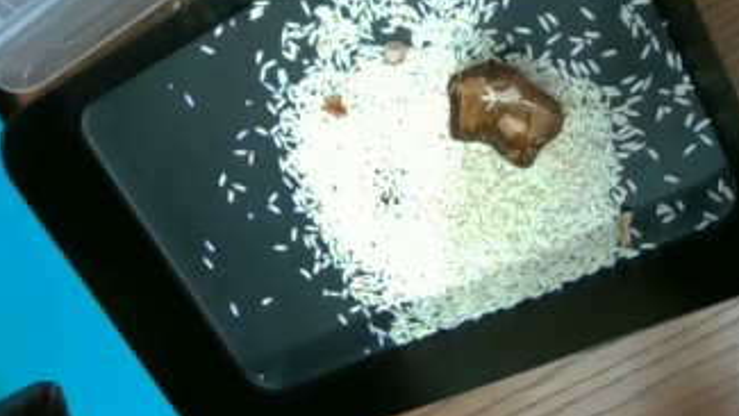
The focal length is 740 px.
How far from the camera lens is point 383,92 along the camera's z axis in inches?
11.87

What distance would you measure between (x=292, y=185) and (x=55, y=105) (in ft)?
0.35

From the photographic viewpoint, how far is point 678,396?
1.082ft

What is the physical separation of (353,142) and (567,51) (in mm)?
96

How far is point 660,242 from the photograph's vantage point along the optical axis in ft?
0.98

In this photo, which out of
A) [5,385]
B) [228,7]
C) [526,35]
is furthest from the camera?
[5,385]

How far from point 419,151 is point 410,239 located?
0.137 feet

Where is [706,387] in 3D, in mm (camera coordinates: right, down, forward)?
(150, 80, 324)

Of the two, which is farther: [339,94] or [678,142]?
[339,94]

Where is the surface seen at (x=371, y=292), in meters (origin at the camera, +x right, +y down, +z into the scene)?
(0.002, 0.038, 0.343)

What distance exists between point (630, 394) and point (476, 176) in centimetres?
12.7

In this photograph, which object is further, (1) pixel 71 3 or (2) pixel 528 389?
(2) pixel 528 389

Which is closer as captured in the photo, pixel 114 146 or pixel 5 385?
pixel 114 146

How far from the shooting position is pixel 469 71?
0.28 m

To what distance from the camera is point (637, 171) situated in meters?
0.29

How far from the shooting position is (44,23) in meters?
0.32

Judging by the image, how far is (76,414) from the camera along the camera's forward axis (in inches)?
16.63

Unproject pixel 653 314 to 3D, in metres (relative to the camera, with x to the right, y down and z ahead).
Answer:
(0.111, 0.042, 0.284)

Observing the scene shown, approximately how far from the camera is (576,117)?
285mm

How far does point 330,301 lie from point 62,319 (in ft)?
0.49

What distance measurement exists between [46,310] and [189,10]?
18.6 cm

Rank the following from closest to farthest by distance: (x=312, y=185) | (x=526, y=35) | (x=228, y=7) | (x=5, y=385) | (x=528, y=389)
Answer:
(x=526, y=35) → (x=228, y=7) → (x=312, y=185) → (x=528, y=389) → (x=5, y=385)

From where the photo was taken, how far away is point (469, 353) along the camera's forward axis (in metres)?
0.33
